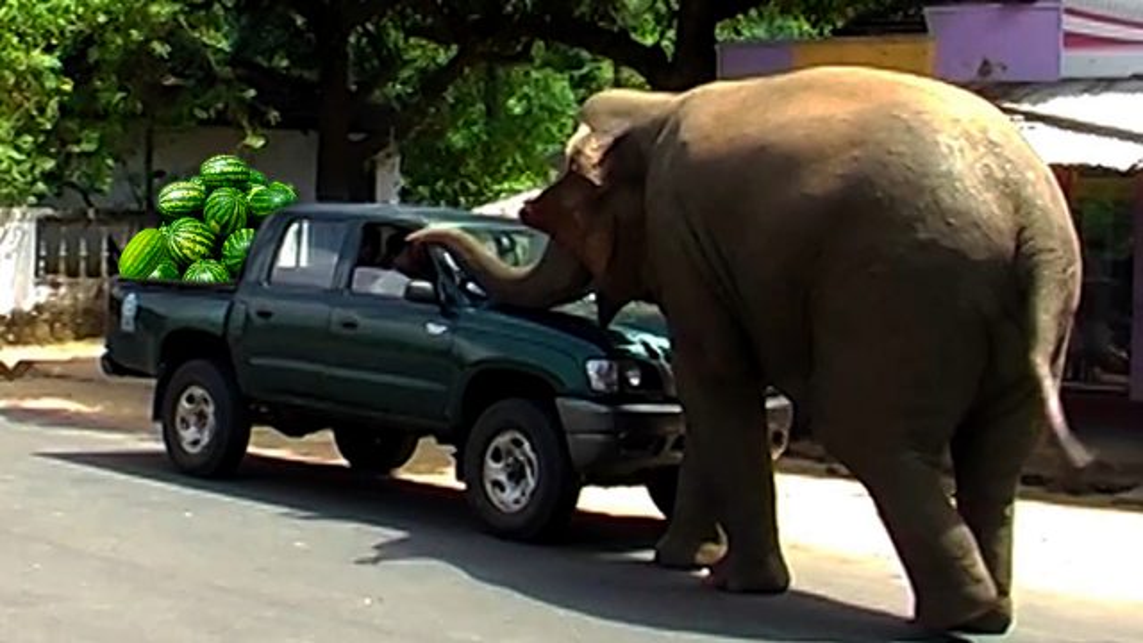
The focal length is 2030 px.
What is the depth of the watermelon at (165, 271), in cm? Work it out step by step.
Edges: (147, 276), (181, 276)
Actual size ≈ 30.8 cm
Size in pixels = 181 - 147 = 34 px
Distance from the camera = focal length * actual size / size in pixels = 2030 * 30.8 / 34 = 1838.9 cm
